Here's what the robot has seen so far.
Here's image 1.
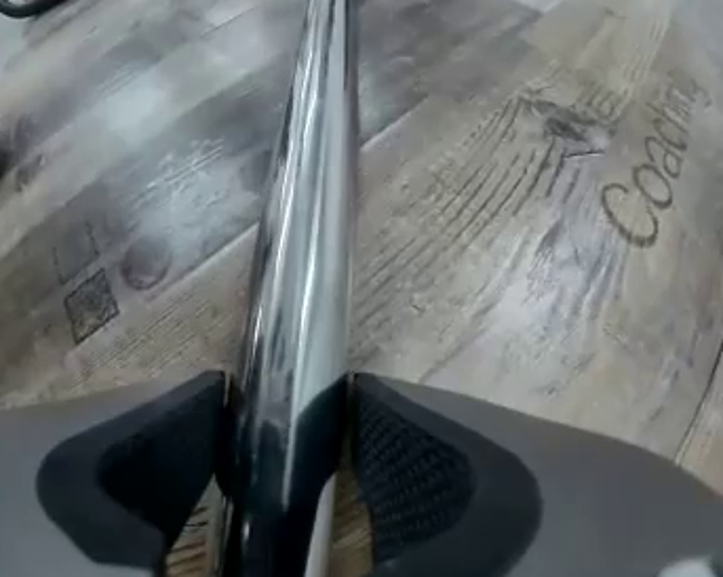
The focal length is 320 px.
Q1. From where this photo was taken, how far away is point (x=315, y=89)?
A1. Approximately 12.2 cm

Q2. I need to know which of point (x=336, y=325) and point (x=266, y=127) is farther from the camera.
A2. Point (x=266, y=127)

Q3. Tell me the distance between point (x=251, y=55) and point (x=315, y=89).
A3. Approximately 10.9 cm

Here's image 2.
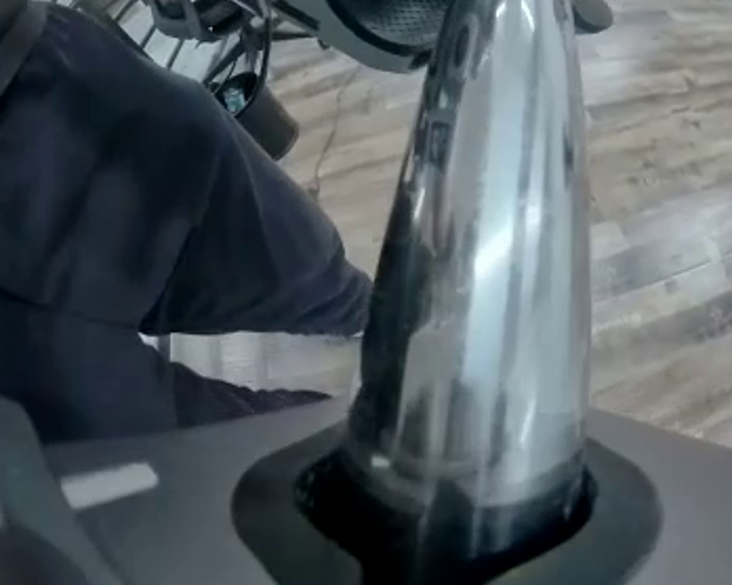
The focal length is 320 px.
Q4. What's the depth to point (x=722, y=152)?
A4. Approximately 51.7 cm

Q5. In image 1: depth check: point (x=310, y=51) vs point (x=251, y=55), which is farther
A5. Point (x=251, y=55)

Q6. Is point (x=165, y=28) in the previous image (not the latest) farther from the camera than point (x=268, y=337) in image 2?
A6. No

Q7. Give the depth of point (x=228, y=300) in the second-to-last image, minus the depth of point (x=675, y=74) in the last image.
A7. -47.6 cm

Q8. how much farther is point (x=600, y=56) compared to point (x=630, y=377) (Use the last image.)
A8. Approximately 14.7 cm

